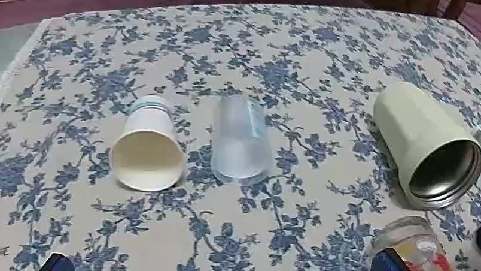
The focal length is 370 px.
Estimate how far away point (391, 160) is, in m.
0.393
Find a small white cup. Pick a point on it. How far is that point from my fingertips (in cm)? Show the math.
Where the fingertips would meet: at (223, 246), depth ~ 13.1 cm
Small white cup: at (146, 153), depth ~ 33.4 cm
Forward = object depth - fingertip depth = 33.4 - 13.1 = 20.3 cm
Right of the fingertips ~ -7.2 cm
Down from the fingertips ~ -3.3 cm
Total distance = sqrt(forward**2 + right**2 + down**2) = sqrt(20.3**2 + (-7.2)**2 + (-3.3)**2) = 21.8 cm
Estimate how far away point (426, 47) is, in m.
0.632
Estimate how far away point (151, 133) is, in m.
0.322
